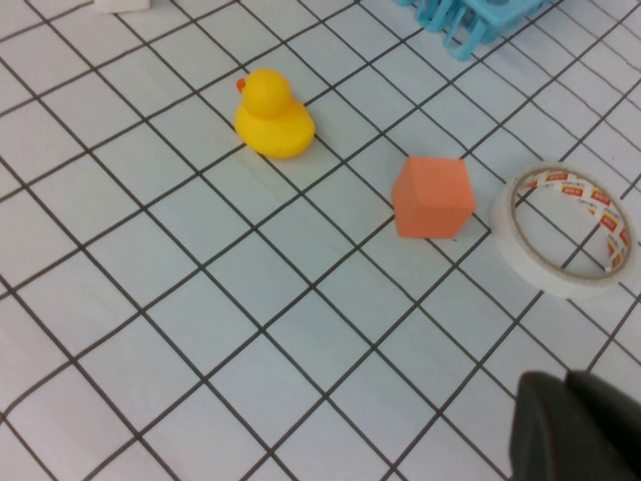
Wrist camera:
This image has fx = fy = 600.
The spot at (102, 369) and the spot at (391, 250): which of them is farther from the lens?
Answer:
The spot at (391, 250)
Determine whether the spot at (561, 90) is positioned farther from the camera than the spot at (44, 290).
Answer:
Yes
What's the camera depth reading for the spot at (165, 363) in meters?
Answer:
0.307 m
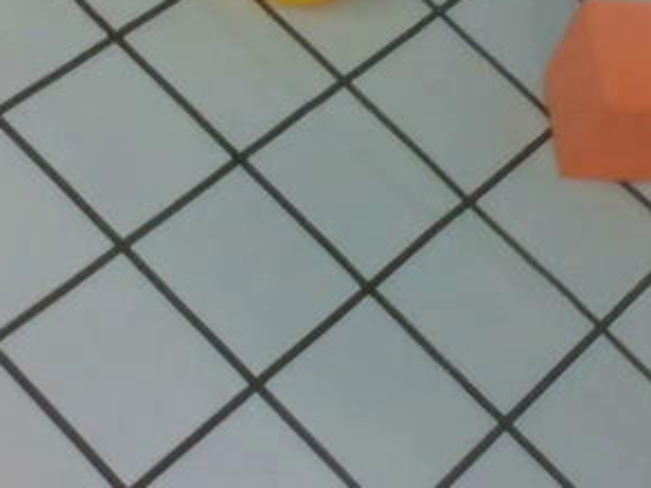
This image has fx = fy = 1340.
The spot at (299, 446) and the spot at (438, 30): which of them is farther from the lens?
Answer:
The spot at (438, 30)
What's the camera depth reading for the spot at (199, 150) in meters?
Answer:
0.357 m
